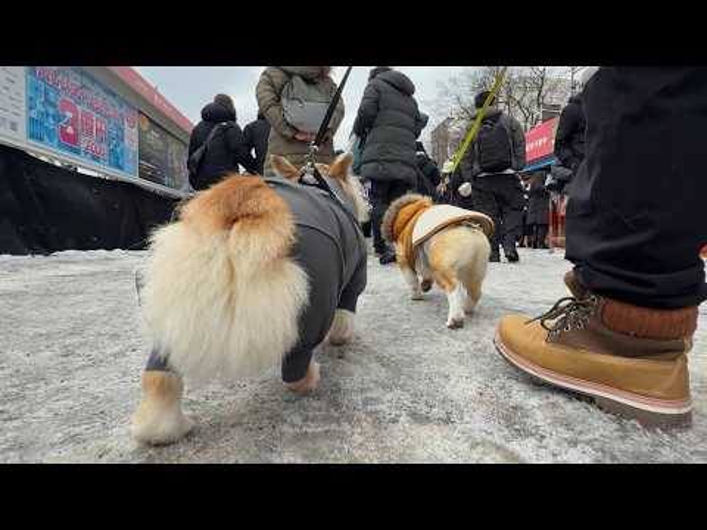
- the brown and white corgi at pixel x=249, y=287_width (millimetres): 260
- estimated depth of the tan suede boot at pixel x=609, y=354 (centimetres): 71
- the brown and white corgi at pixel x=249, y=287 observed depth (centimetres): 57
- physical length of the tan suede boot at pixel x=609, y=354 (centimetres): 30
